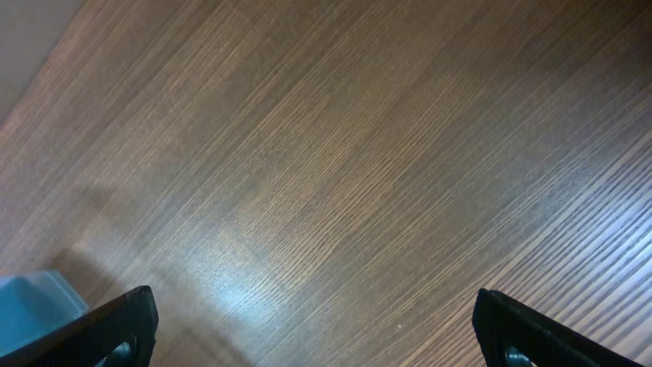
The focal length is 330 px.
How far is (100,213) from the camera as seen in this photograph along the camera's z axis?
36.3 centimetres

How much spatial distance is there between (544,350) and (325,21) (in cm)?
31.5

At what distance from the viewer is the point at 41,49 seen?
0.366 meters

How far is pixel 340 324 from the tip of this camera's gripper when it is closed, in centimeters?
25.0

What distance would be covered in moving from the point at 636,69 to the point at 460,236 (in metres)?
0.198

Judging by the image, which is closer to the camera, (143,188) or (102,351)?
(102,351)

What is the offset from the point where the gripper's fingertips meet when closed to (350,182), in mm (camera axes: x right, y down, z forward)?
(27, -34, 221)

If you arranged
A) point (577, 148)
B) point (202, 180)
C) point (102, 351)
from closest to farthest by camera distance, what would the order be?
point (102, 351) < point (577, 148) < point (202, 180)

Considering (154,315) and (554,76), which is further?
(554,76)

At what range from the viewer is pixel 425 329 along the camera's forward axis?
1.011 ft

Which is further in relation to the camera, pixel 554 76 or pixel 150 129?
pixel 150 129

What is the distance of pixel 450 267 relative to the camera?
30.3cm

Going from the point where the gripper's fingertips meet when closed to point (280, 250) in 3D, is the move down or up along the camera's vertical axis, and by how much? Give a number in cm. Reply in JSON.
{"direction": "down", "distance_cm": 3.3}

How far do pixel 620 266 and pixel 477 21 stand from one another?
245 mm

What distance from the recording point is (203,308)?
34.5 centimetres

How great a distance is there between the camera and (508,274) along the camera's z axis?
294 mm

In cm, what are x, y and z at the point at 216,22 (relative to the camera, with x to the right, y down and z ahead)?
(-10.8, -16.2, 33.4)

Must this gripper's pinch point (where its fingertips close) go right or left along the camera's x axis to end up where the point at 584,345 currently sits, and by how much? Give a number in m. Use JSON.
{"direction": "right", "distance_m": 0.050}

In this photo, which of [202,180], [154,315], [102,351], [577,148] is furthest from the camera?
[202,180]

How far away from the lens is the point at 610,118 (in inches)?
10.91

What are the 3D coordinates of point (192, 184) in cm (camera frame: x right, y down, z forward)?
(-13.6, 0.2, 34.3)

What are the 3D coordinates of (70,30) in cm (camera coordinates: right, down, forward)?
(-28.0, -16.9, 36.3)

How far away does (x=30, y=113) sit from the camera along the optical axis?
37.5cm

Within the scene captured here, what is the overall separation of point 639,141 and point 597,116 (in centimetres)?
3.8

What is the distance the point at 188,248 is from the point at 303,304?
0.133 metres

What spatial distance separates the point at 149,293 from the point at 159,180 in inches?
11.48

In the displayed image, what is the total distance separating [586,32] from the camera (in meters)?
0.279
